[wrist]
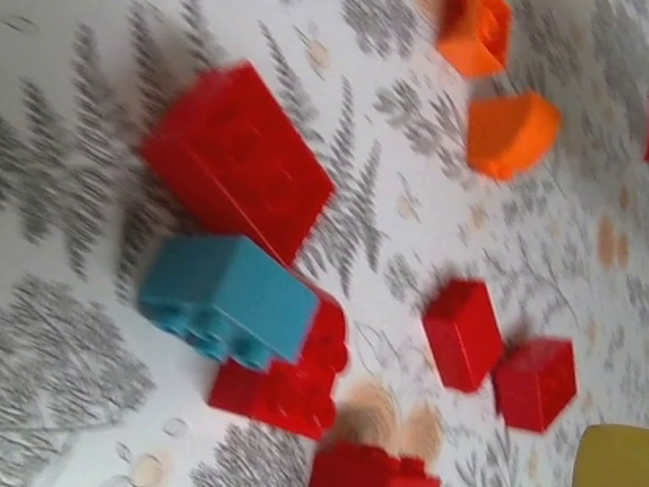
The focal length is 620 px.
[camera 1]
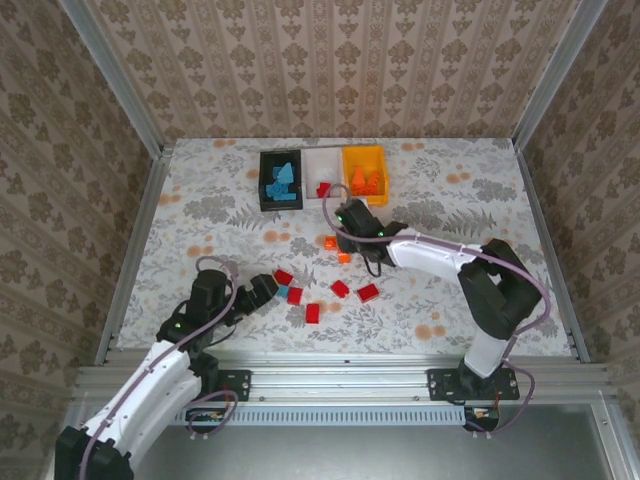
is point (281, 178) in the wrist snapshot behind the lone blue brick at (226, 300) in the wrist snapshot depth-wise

Yes.

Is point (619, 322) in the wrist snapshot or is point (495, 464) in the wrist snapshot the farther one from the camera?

point (619, 322) in the wrist snapshot

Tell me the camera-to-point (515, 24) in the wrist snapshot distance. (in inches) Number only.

13.3

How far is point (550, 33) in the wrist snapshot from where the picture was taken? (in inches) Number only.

14.8

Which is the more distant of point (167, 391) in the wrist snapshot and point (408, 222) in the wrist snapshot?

point (408, 222) in the wrist snapshot

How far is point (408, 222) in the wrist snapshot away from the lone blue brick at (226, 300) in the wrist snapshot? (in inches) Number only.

5.2

